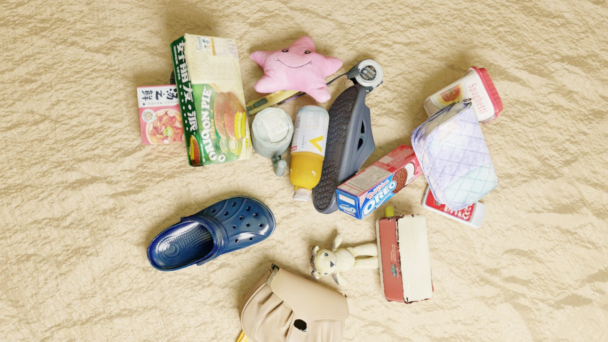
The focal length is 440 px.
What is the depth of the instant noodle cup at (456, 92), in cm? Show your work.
Opposite edges: (423, 104), (502, 104)
True span ~ 16.8 cm
Span in the image = 502 - 423 = 79 px
Distance from the camera = focal length * true span / span in the image = 440 * 16.8 / 79 = 93.6 cm
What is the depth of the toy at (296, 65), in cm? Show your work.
Opposite edges: (252, 59), (341, 60)
True span ~ 18.4 cm
Span in the image = sqrt((341 - 252)**2 + (60 - 59)**2) = 89 px
Distance from the camera = focal length * true span / span in the image = 440 * 18.4 / 89 = 91.0 cm
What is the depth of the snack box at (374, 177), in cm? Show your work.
Opposite edges: (338, 209), (416, 157)
True span ~ 18.3 cm
Span in the image = sqrt((416 - 338)**2 + (209 - 157)**2) = 94 px
Distance from the camera = focal length * true span / span in the image = 440 * 18.3 / 94 = 85.7 cm
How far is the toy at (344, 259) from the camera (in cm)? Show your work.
Opposite edges: (310, 259), (378, 259)
True span ~ 13.4 cm
Span in the image = 378 - 310 = 68 px
Distance from the camera = focal length * true span / span in the image = 440 * 13.4 / 68 = 86.7 cm
